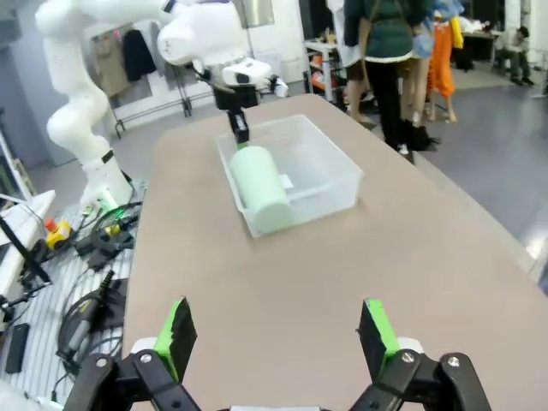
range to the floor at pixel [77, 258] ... 792 mm
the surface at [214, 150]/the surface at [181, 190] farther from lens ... the surface at [214, 150]
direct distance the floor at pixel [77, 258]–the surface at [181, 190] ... 424 mm
